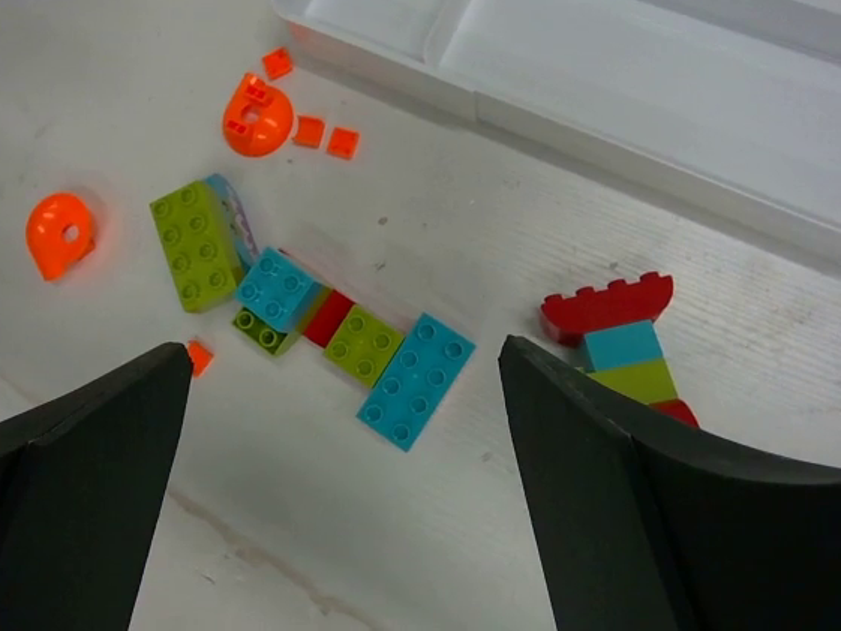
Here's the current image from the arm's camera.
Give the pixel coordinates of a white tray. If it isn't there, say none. <375, 57>
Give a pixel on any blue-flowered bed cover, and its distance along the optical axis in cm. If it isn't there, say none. none
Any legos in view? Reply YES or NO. YES
